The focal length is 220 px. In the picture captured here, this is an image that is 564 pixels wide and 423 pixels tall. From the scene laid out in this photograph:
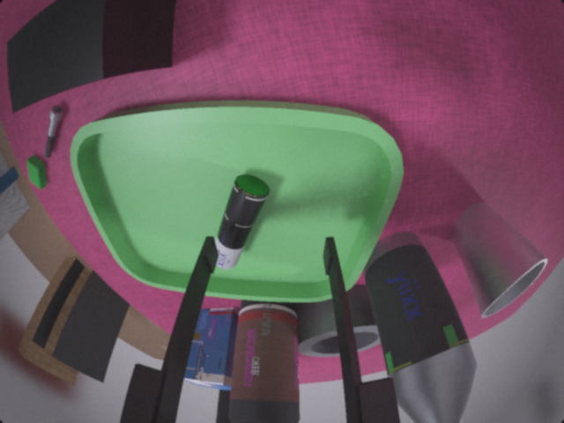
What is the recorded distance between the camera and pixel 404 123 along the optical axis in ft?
0.359

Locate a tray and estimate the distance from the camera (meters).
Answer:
(194,175), 0.129 meters

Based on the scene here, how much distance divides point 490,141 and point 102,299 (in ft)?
7.982

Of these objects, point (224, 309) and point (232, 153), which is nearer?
point (232, 153)

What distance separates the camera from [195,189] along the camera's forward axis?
0.444 ft

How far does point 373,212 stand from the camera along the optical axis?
13.4cm

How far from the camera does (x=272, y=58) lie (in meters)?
0.091

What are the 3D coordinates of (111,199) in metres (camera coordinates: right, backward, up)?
(-0.139, -0.140, 0.010)

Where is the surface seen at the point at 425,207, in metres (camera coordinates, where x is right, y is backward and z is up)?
(0.114, -0.147, 0.003)

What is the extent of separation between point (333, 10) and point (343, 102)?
0.172ft

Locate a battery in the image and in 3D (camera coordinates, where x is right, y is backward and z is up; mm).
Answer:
(240, 218), at (-24, -123, -4)

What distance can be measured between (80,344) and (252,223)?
2.188 meters

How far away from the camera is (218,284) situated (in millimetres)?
189

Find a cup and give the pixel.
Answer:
(494, 257)

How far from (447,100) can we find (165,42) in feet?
0.539

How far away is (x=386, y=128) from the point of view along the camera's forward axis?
112 millimetres

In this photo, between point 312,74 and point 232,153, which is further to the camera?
point 232,153

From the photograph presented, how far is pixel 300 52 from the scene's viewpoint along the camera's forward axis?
3.50 inches

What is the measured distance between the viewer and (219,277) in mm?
195

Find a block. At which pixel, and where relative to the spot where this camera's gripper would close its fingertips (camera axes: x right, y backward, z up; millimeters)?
(109, 57), offset (-52, 80, 74)

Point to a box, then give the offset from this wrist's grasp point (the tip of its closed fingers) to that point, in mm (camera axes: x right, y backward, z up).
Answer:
(213,349), offset (-67, -72, -130)

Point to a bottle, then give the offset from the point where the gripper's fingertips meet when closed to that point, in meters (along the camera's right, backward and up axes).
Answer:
(419, 330), offset (0.091, 0.024, -0.052)

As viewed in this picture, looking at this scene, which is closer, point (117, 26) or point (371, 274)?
point (117, 26)
